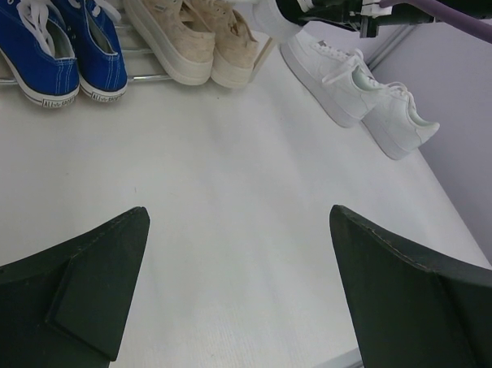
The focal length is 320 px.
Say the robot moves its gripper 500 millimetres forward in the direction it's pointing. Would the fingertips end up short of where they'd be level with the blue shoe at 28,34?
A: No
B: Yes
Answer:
A
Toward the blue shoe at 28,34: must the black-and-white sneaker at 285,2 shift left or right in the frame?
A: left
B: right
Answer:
A
